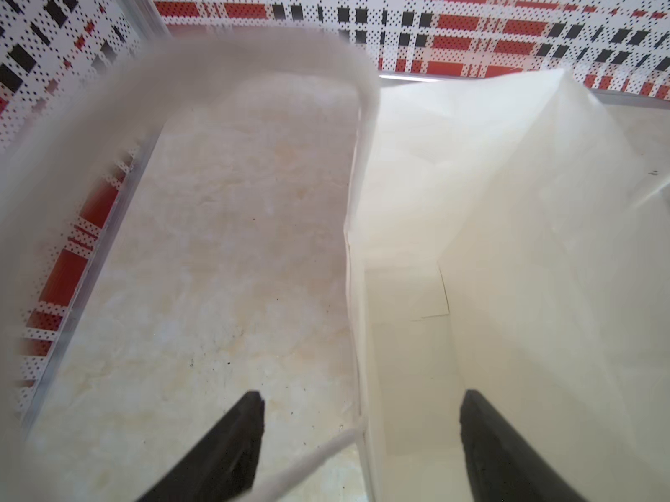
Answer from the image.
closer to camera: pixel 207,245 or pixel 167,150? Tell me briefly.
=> Pixel 207,245.
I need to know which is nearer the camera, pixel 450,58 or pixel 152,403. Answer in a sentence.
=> The nearer one is pixel 152,403.
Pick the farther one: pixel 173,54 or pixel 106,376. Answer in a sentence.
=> Pixel 173,54, it's more distant.
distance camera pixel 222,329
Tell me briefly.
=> About 14.5 inches.
